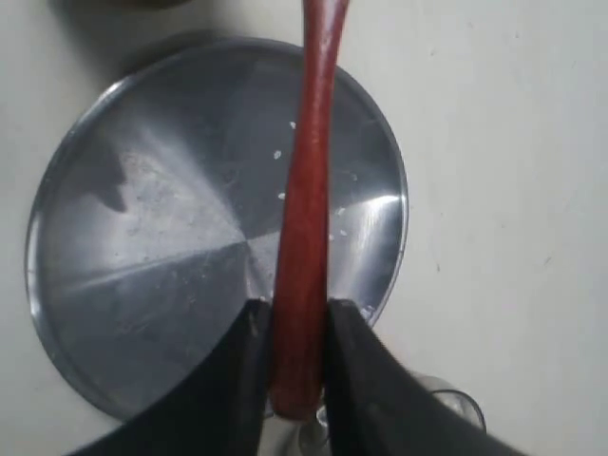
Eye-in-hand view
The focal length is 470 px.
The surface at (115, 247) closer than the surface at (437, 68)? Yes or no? yes
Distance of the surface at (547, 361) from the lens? 46.1 cm
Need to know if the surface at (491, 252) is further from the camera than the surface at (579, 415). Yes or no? no
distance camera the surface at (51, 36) 18.3 cm
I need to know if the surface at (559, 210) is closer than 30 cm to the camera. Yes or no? no
